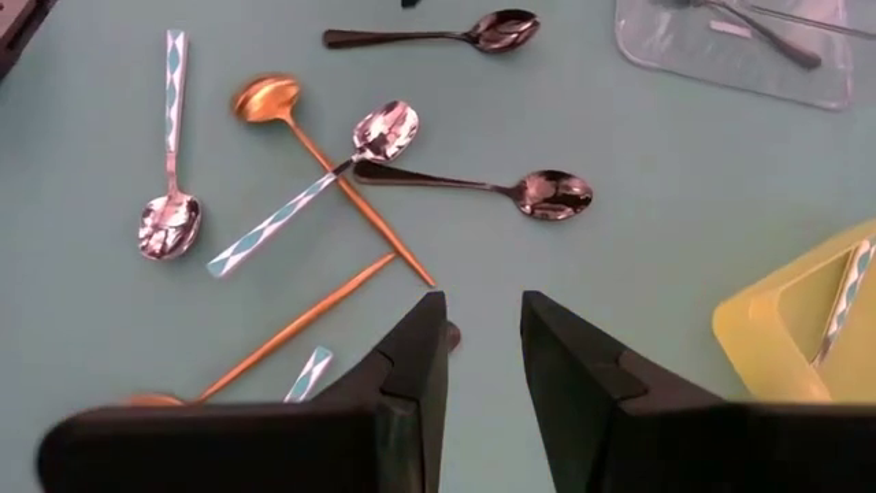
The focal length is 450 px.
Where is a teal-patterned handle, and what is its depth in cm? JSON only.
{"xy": [178, 39], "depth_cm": 32.9}
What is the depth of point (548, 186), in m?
0.322
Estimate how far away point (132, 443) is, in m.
0.035
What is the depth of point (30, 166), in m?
0.295
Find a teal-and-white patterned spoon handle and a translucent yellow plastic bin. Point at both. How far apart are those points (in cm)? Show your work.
Teal-and-white patterned spoon handle: pixel (236, 254), depth ≈ 27.4 cm
Translucent yellow plastic bin: pixel (771, 321), depth ≈ 27.0 cm
Offset across the image ≈ 33.0 cm
Depth offset = 27.4 - 27.0 = 0.4 cm
Distance = √(offset across the image² + depth offset²) = √(33.0² + 0.4²) = 33.0 cm
